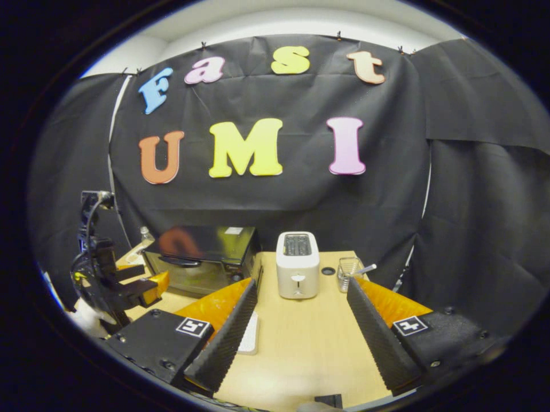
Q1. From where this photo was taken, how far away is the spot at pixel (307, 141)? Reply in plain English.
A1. Roughly 74.8 cm.

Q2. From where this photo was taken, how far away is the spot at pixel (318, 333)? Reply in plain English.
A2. Roughly 33.9 cm.

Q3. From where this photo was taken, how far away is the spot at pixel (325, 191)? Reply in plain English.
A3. Roughly 77.4 cm.

